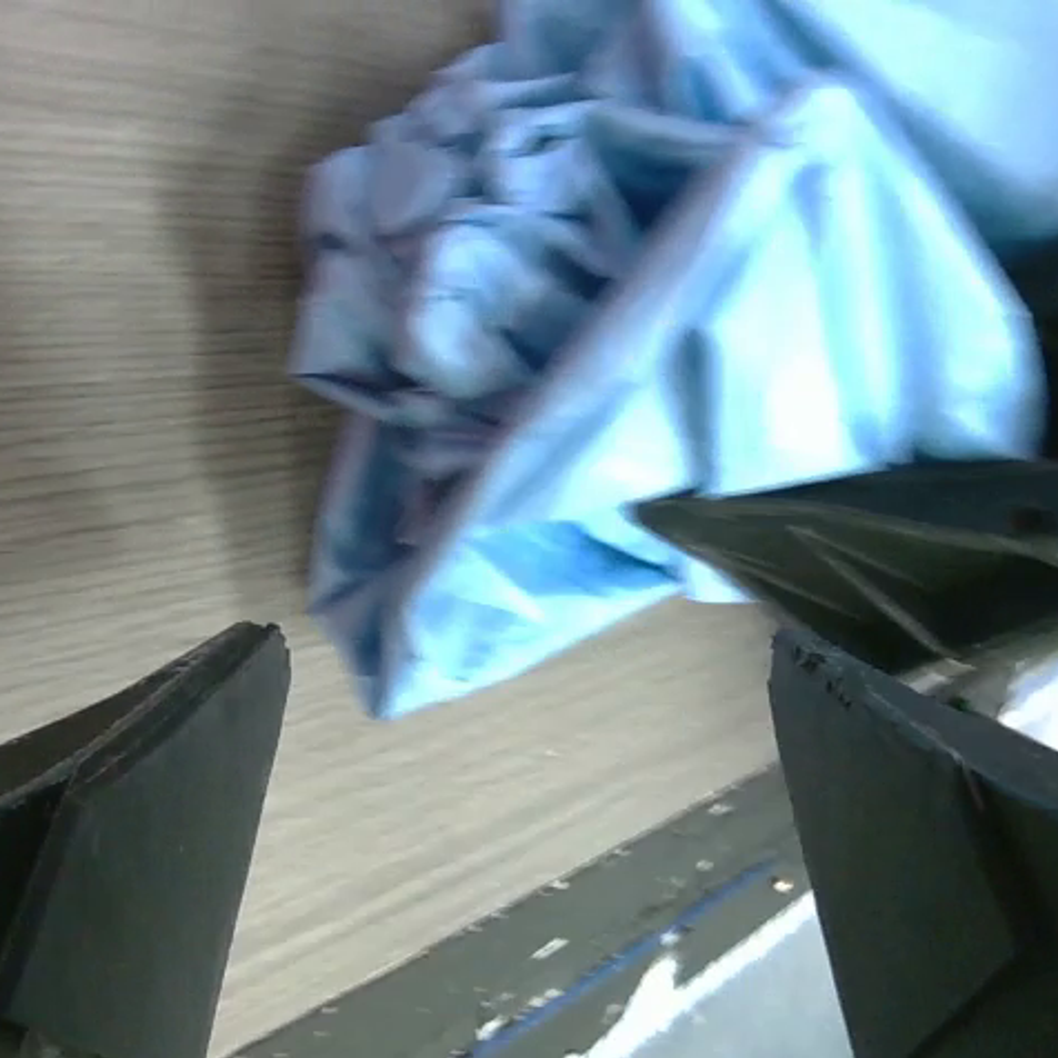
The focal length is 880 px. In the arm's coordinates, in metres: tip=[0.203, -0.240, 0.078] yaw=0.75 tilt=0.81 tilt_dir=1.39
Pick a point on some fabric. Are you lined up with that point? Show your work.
Fabric: at (656, 254)
Going straight down, the gripper lands at: (435, 587)
Error right in the image ~ 0.020 m
Error up in the image ~ 0.064 m
Image right, in the arm's axes = (cos(yaw), sin(yaw)) = (cos(0.75), sin(0.75)) = (0.732, 0.682)
Image up, in the arm's axes = (-sin(yaw), cos(yaw)) = (-0.682, 0.732)
Move = error right * image right + error up * image up = 0.020 * (0.732, 0.682) + 0.064 * (-0.682, 0.732) = (-0.029, 0.060) m
Target = tip + move = (0.203, -0.240) + (-0.029, 0.060) = (0.174, -0.180) m
Distance to move = sqrt((-0.029)**2 + 0.060**2) = 0.067 m
Lined up (within 0.02 m)? 0.067 >= 0.02, so no
